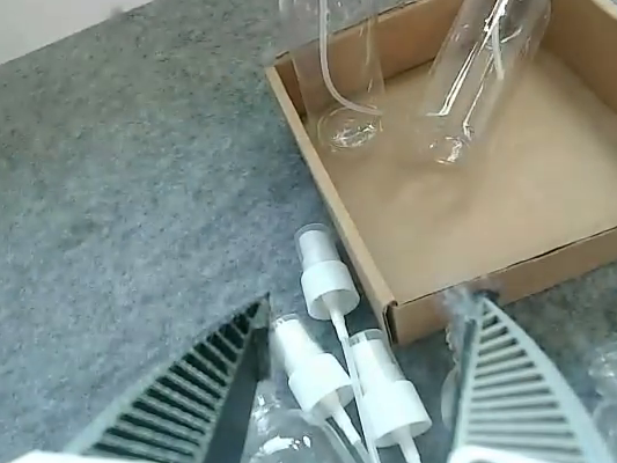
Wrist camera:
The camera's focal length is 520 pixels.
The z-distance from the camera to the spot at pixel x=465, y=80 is 0.267 m.
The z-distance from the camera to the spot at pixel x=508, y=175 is 0.254 m.
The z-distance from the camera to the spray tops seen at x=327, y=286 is 0.220 m.
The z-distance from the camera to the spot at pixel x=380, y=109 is 0.290 m.
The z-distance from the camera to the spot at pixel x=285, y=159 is 0.290 m.
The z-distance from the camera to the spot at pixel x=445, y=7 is 0.282 m.
